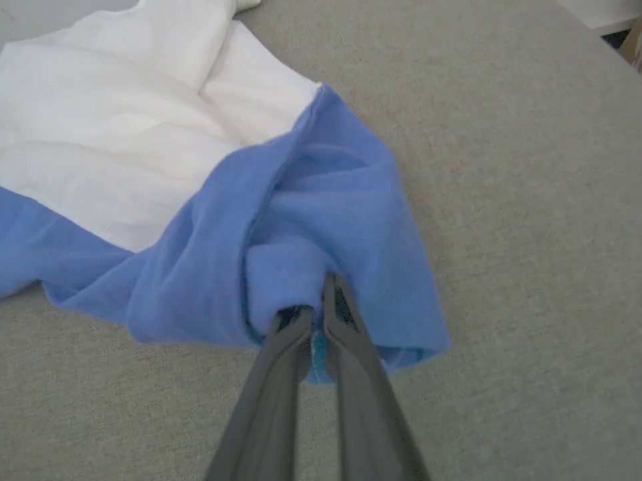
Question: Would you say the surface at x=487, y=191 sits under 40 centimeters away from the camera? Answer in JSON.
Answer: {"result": true}

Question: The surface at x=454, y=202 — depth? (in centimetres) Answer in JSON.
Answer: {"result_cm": 17.1}

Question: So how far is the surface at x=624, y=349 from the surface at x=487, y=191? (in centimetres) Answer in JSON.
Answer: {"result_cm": 9.2}

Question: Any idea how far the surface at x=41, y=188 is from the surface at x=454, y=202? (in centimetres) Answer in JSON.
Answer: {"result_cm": 22.0}

